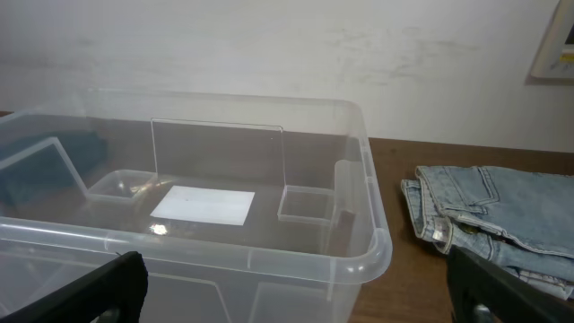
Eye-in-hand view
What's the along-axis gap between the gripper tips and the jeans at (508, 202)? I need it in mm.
238 mm

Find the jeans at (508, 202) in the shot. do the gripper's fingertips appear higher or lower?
Lower

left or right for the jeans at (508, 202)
Right

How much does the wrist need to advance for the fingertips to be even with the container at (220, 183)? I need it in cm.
31.3 cm

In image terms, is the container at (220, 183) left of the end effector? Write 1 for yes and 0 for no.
1

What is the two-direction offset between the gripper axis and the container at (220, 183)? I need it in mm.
99 mm to the left; 143 mm down

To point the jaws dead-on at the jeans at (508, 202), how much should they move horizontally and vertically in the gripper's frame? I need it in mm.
280 mm to the right; 127 mm down

